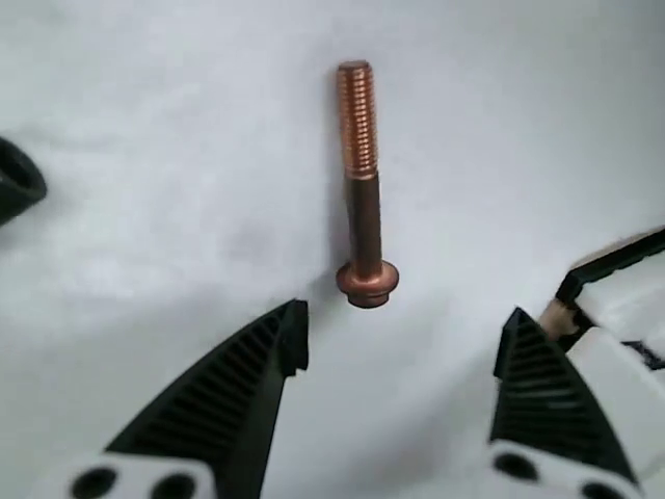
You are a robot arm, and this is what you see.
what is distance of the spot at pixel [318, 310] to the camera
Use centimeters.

It's roughly 17.3 cm from the lens.

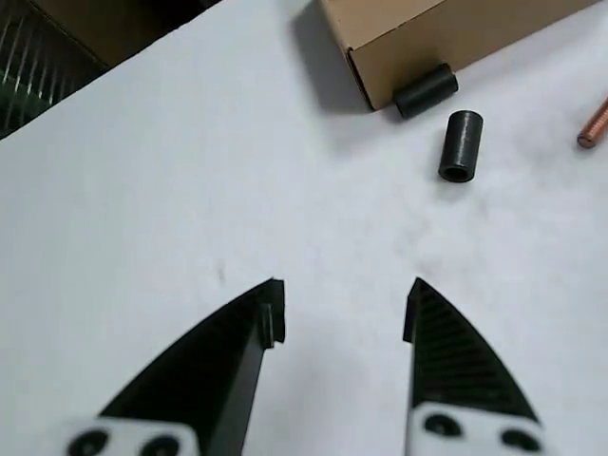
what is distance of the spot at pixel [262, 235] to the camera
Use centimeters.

It's roughly 25.5 cm from the lens.

